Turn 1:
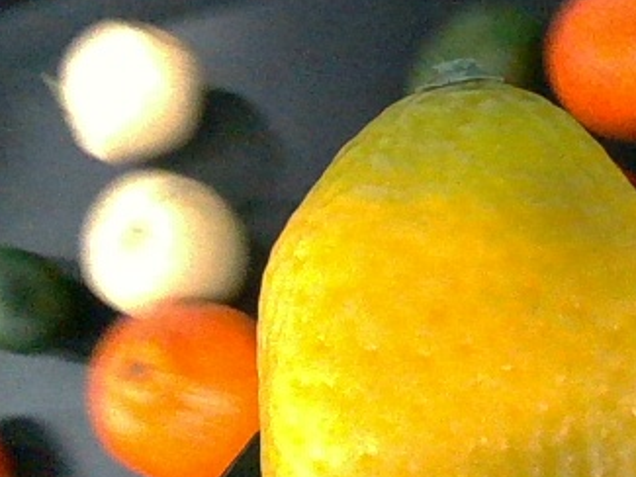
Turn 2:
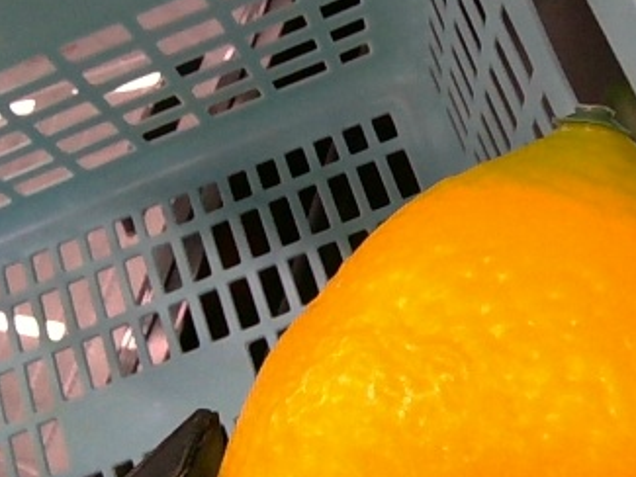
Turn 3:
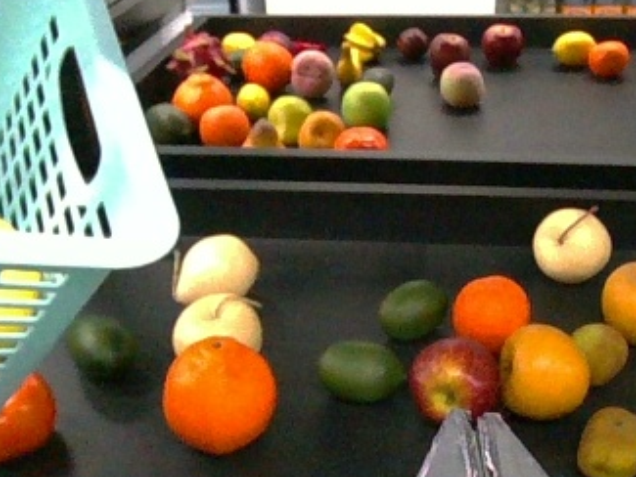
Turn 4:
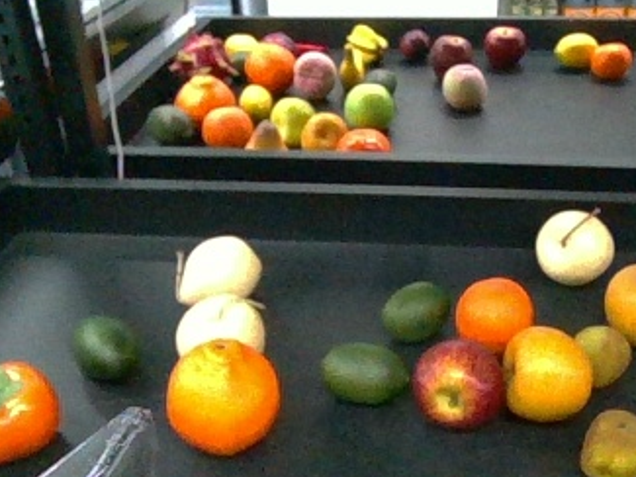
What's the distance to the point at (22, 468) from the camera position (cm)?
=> 69.3 centimeters
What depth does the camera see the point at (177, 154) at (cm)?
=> 110.8 centimeters
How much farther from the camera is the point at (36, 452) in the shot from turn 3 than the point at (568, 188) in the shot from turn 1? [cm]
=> 63.2 centimeters
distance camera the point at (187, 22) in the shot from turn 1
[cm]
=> 56.8 centimeters
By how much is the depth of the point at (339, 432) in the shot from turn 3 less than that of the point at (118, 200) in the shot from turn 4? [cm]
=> 33.0 centimeters
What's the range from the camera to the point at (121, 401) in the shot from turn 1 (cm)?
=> 36.8 centimeters
